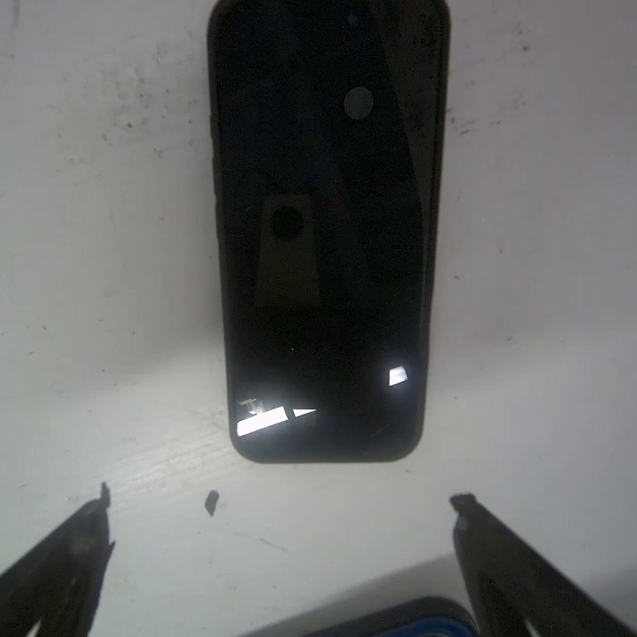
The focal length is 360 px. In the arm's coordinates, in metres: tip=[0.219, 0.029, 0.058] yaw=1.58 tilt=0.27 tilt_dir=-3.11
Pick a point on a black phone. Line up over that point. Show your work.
Black phone: pixel (326, 74)
Going straight down, the gripper lands at: (278, 422)
Error right in the picture ≈ 0.015 m
Error up in the picture ≈ 0.119 m
Picture right, in the arm's axes = (cos(yaw), sin(yaw)) = (cos(1.58), sin(1.58)) = (-0.009, 1.000)
Picture up, in the arm's axes = (-sin(yaw), cos(yaw)) = (-1.000, -0.009)
Move = error right × picture right + error up × picture up = 0.015 × (-0.009, 1.000) + 0.119 × (-1.000, -0.009) = (-0.119, 0.014) m
Target = tip + move = (0.219, 0.029) + (-0.119, 0.014) = (0.100, 0.043) m
Distance to move = √((-0.119)² + 0.014²) = 0.120 m
Lined up already (within 0.02 m)? 0.120 ≥ 0.02, so no
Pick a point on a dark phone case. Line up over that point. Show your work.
Dark phone case: pixel (429, 284)
Going straight down, the gripper lands at: (278, 422)
Error right in the picture ≈ 0.056 m
Error up in the picture ≈ 0.053 m
Picture right, in the arm's axes = (cos(yaw), sin(yaw)) = (cos(1.58), sin(1.58)) = (-0.009, 1.000)
Picture up, in the arm's axes = (-sin(yaw), cos(yaw)) = (-1.000, -0.009)
Move = error right × picture right + error up × picture up = 0.056 × (-0.009, 1.000) + 0.053 × (-1.000, -0.009) = (-0.054, 0.056) m
Target = tip + move = (0.219, 0.029) + (-0.054, 0.056) = (0.165, 0.085) m
Distance to move = √((-0.054)² + 0.056²) = 0.078 m
Lined up already (within 0.02 m)? 0.078 ≥ 0.02, so no
